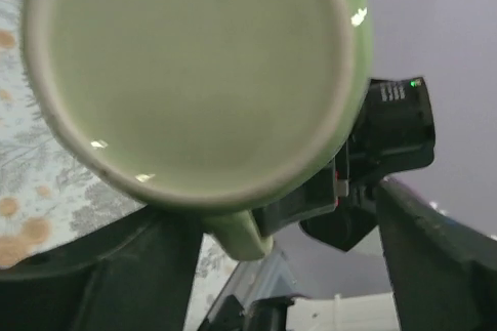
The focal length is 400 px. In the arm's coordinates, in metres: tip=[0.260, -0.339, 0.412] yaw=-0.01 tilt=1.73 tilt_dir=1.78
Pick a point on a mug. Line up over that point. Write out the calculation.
Mug: pixel (198, 41)
Going straight down, the gripper lands at: (264, 201)
Gap right in the picture ≈ -0.066 m
Gap up in the picture ≈ -0.026 m (measured parallel to the ground, though from here the point appears above the landing spot)
Picture right, in the arm's axes = (cos(yaw), sin(yaw)) = (cos(-0.01), sin(-0.01)) = (1.000, -0.010)
Picture up, in the arm's axes = (-sin(yaw), cos(yaw)) = (0.010, 1.000)
Move = gap right × picture right + gap up × picture up = -0.066 × (1.000, -0.010) + (-0.026) × (0.010, 1.000) = (-0.066, -0.025) m
Target = tip + move = (0.260, -0.339) + (-0.066, -0.025) = (0.194, -0.364) m
Length of the move = √((-0.066)² + (-0.025)²) = 0.071 m
Already lined up (within 0.02 m)? 0.071 ≥ 0.02, so no
